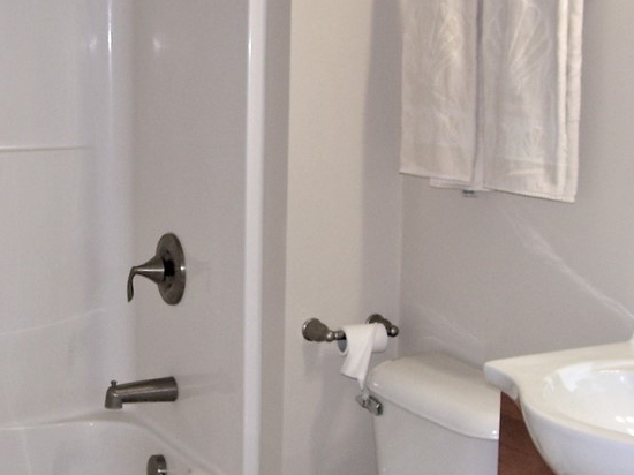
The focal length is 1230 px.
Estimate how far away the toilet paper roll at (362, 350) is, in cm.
256.2
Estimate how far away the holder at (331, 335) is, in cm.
258.3
